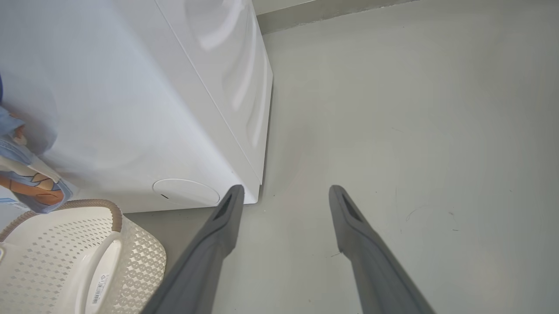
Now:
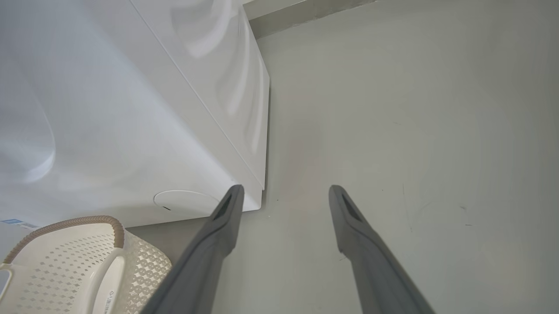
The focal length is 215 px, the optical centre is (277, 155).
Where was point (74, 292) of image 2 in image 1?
[65, 274]
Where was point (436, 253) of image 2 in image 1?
[424, 255]
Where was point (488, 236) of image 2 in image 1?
[474, 242]
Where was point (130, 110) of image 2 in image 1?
[141, 96]
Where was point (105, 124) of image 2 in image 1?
[113, 109]
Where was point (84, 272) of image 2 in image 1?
[76, 255]
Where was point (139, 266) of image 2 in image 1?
[134, 251]
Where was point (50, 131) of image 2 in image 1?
[56, 112]
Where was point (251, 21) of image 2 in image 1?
[259, 16]
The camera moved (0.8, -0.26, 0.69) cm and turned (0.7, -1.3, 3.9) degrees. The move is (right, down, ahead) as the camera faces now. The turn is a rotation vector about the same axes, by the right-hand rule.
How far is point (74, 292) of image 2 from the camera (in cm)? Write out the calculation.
In image 1: (65, 274)
Lens distortion: too large to triangulate
Depth by eye ≈ 40.7 cm
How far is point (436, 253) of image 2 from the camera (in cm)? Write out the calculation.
In image 1: (424, 255)
Lens distortion: small
Without the rotation = (424, 255) rotated by (-0.7, 1.3, -3.9) degrees = (439, 249)
Shift in y = 249 − 253 = -4 px, too small to triangulate
Depth by eye ≈ 27.3 cm
